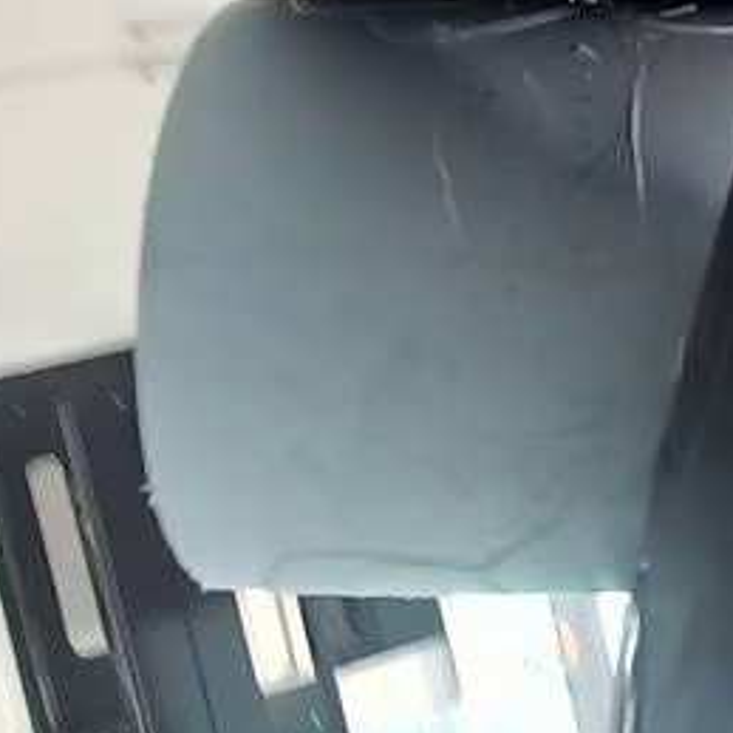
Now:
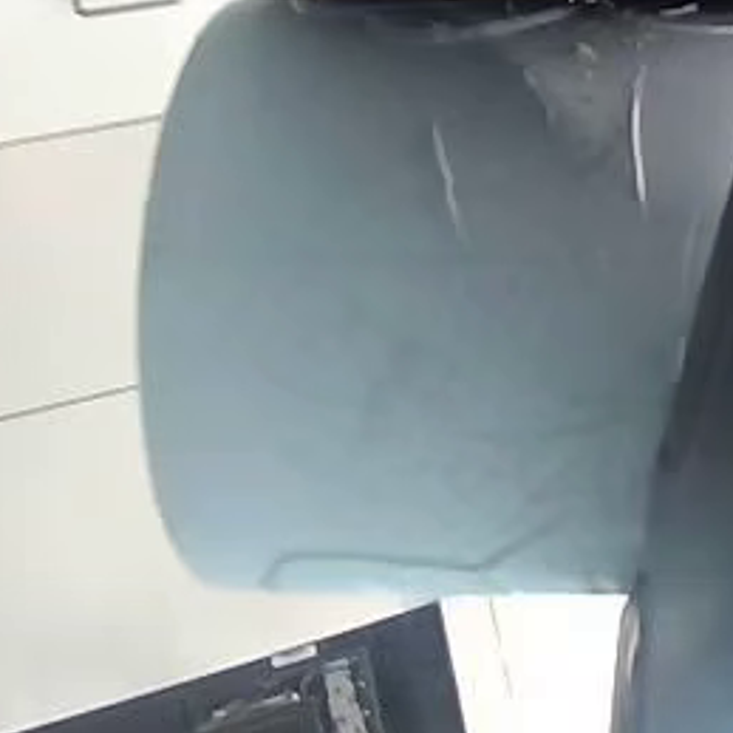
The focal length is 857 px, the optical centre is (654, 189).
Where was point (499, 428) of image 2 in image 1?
moved
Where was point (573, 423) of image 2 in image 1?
moved
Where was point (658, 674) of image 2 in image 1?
on the gripper
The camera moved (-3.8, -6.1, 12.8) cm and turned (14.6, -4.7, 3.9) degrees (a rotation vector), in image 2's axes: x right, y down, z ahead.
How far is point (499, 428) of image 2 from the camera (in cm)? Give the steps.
Same point in image 1: it moved, so can't triangulate
Depth ~ 7.6 cm
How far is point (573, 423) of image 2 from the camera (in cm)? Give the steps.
Same point in image 1: it moved, so can't triangulate
Depth ~ 7.6 cm
